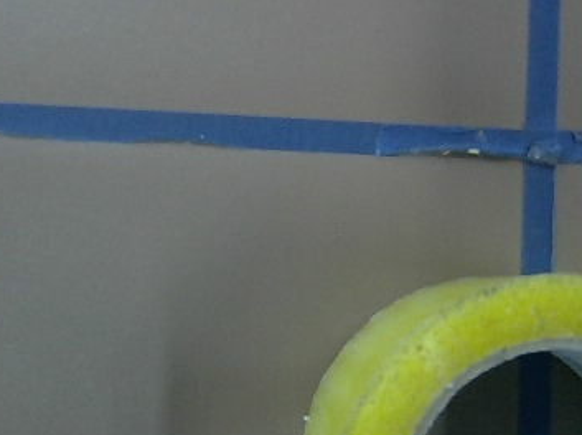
Query: Is the tape at <401, 412> at less than 30 cm from the camera?
Result: Yes
Query: is point <241, 246> closer than 30 cm to the camera
Result: Yes
Query: What distance separates point <244, 407> from the camera, in cm? Answer in a sentence.
Result: The distance from the camera to point <244, 407> is 21.8 cm.
Query: How far is point <441, 2> from me, looking through this camera, in cm? Answer in a sentence.
Result: The camera is separated from point <441, 2> by 23.5 cm.
Query: Tell me the distance between the tape at <401, 412> and point <441, 2>. (Unit: cm) Answer in a sentence.
Result: The Euclidean distance from the tape at <401, 412> to point <441, 2> measures 12.6 cm.
Query: distance camera point <18, 83>
(Unit: cm) Answer in a sentence.
Result: Point <18, 83> appears at a camera distance of 21.8 cm.
Query: What is the Euclidean distance between point <241, 246> and point <28, 165>, in cm? Answer in a sentence.
Result: In the real scene, point <241, 246> and point <28, 165> are separated by 6.5 cm, point to point.
Query: Is point <117, 256> at less than 50 cm from the camera?
Result: Yes
